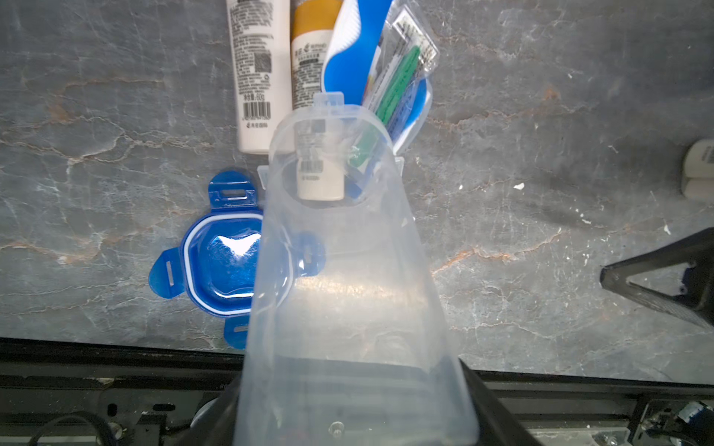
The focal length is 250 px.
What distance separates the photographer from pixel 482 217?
0.24 m

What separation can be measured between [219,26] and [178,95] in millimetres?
53

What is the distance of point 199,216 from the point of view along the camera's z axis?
0.19 m

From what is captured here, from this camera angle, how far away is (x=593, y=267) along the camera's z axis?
0.28 m

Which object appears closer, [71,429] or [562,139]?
[71,429]

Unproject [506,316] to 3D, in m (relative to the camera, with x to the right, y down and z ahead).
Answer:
(0.164, 0.091, 0.268)

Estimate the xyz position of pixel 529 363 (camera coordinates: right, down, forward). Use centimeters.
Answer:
(20.2, 14.9, 28.7)

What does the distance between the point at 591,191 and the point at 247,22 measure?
34.6cm

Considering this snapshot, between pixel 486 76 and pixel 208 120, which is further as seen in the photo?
pixel 486 76

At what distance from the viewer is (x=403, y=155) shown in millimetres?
214

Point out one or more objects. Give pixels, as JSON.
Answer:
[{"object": "clear container", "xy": [347, 289]}]

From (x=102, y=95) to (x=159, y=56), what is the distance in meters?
0.04

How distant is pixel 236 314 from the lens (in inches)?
7.94

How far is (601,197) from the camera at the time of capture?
26.7 centimetres

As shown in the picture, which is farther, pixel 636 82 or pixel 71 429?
pixel 636 82

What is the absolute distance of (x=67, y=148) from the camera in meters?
0.17

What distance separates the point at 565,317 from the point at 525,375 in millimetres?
78

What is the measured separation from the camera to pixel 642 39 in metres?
0.24
